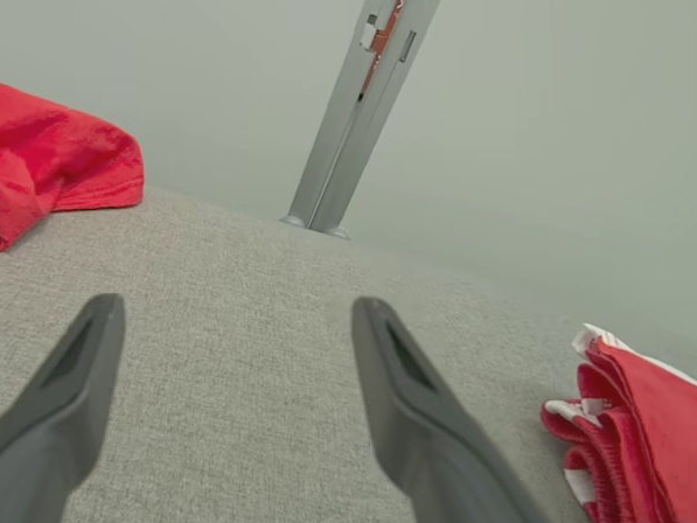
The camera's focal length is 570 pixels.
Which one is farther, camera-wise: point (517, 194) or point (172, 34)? Point (517, 194)
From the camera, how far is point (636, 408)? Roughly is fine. 282 mm
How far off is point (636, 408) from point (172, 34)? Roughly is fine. 596 mm
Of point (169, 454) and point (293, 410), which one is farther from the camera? Point (293, 410)
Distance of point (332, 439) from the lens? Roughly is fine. 258 mm
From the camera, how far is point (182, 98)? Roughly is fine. 686 mm
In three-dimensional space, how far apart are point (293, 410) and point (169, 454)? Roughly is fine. 66 mm
